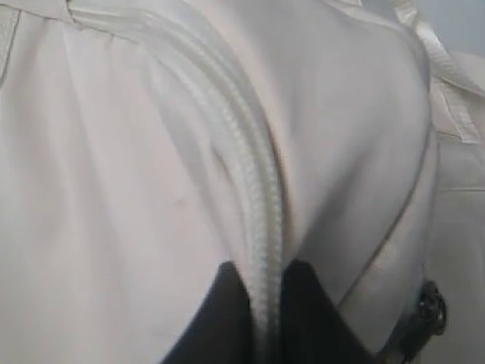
[request] sideways move needed to align with the bag near (x=31, y=191)?
[reply] 91 millimetres left
[request] From the camera, how far is the bag near (x=31, y=191)?
[reply] ~252 millimetres
